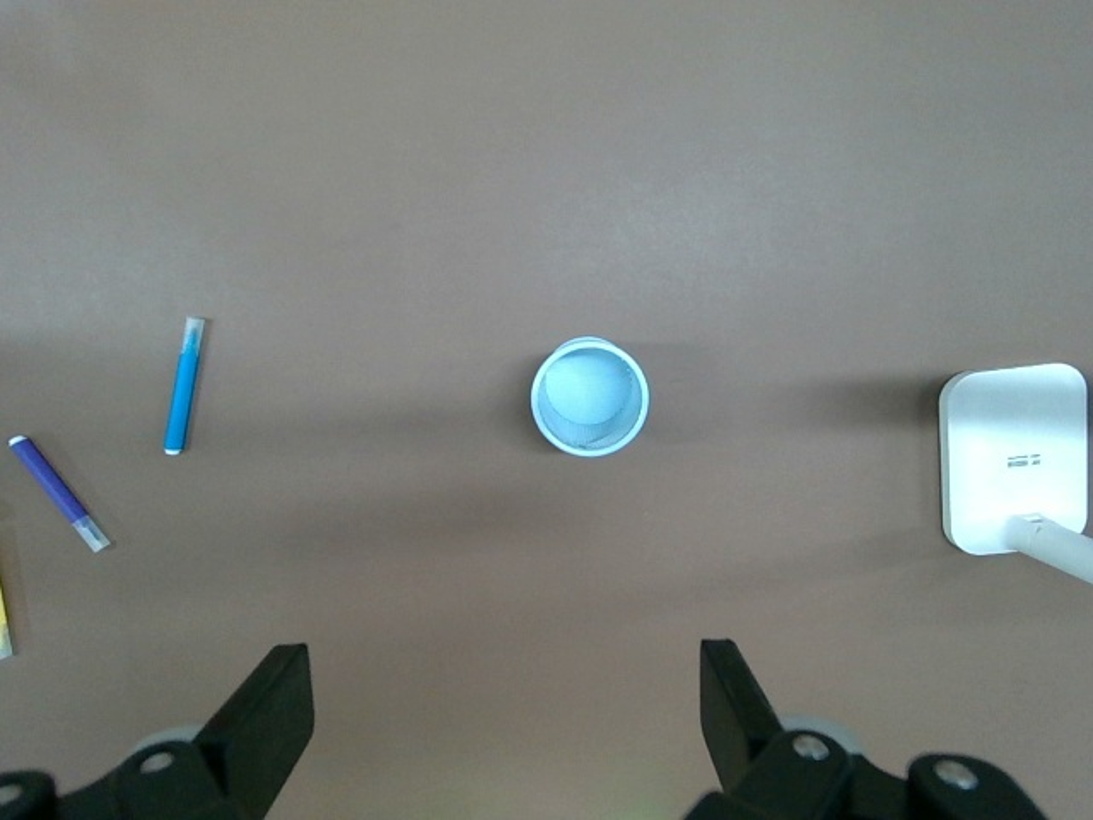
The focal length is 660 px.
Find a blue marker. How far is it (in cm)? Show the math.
Pixel: (21, 445)
Opposite edges: (15, 437), (103, 547)
Size in pixels = sqrt((103 - 15)**2 + (547 - 437)**2) = 141 px
Physical size ~ 13.2 cm
Distance = focal length * physical size / size in pixels = 660 * 13.2 / 141 = 61.8 cm
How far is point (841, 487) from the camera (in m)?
0.61
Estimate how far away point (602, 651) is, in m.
0.65
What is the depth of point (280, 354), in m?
0.61
